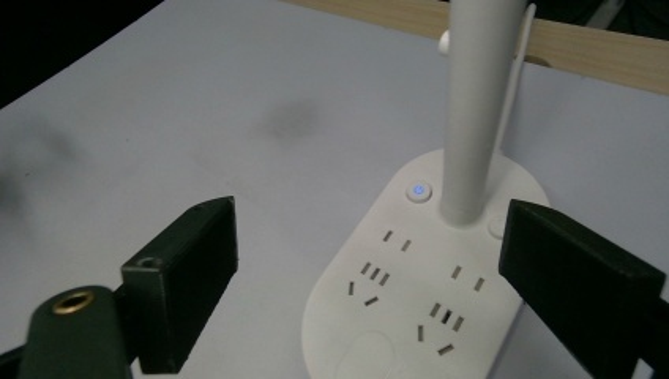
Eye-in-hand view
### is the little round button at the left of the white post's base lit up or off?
lit up

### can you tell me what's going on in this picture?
a white power socket base with a post rising from it sits on a pale tabletop, with the dark jaws of a gripper on either side.

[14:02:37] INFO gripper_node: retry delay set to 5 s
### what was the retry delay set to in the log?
the retry delay was set to 5 s.

### Does the blue light seen at x=418, y=190 fall at a range of less than 10cm from the camera? (yes/no)
no

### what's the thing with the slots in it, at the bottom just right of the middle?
it's a white base with power sockets built into it.

